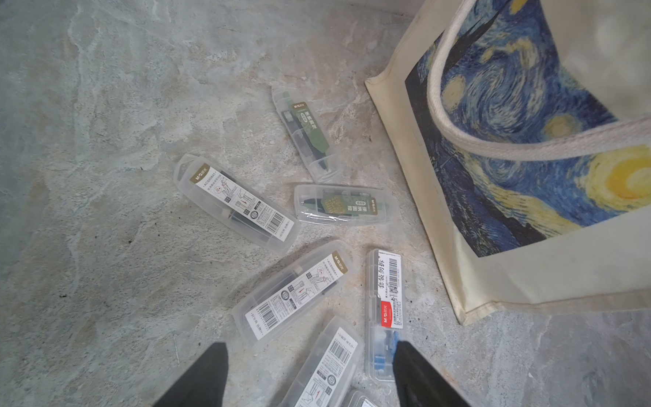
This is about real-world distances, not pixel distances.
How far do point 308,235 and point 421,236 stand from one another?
0.154 m

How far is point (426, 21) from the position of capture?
0.992 feet

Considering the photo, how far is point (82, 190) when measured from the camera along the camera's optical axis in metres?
0.214

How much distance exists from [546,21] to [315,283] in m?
0.265

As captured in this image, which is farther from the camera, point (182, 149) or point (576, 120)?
point (182, 149)

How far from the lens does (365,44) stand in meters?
0.433

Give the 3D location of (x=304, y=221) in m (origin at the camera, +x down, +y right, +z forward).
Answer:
(0.020, -0.025, 0.278)

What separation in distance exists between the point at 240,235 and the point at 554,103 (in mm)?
270

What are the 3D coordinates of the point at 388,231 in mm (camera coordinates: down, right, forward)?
(34, 77, 313)

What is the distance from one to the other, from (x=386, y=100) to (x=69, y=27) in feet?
1.283

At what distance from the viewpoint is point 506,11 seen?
21.2 cm

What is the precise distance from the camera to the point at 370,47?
434 mm

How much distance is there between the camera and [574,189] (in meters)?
0.184

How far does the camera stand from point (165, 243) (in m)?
0.223

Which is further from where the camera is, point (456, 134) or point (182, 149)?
point (182, 149)

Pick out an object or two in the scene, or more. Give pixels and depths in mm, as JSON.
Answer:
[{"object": "handle", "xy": [504, 146], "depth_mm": 187}, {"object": "loose cases", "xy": [234, 204], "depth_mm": 257}]

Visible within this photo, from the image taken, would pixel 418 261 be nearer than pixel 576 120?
No

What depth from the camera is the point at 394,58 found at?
14.33 inches
